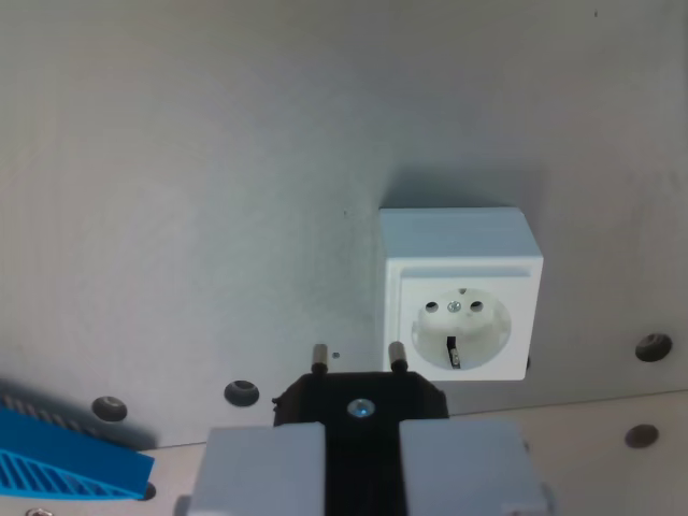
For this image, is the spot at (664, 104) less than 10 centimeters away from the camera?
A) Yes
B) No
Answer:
B)
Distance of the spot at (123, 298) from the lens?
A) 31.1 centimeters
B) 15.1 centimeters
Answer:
A)
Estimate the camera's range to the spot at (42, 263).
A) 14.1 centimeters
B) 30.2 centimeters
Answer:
B)
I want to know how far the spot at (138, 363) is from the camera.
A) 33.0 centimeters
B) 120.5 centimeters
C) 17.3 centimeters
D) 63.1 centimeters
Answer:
A)
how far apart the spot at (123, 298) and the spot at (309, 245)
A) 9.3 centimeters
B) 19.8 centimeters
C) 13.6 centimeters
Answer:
A)
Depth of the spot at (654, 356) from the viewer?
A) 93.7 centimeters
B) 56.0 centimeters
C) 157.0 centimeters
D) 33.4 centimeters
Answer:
D)
